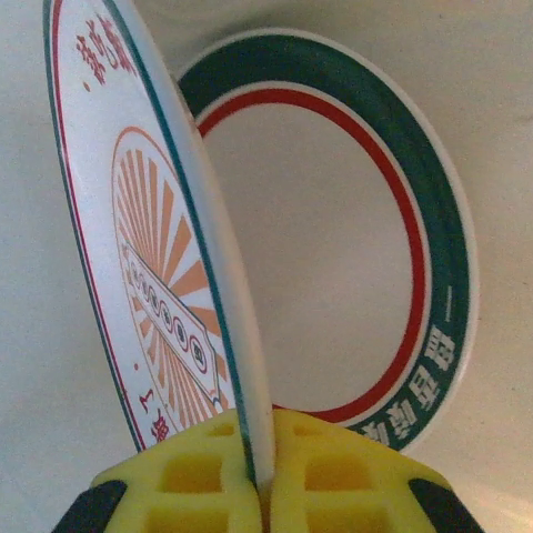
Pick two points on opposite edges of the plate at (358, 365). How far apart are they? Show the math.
Real size ~ 15.2 cm
Edge pixels: (289, 30), (411, 442)
Size in the image = sqrt((411 - 289)**2 + (442 - 30)**2) = 430 px
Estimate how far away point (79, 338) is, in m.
0.242
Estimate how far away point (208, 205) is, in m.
0.062
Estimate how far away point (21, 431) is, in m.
0.220
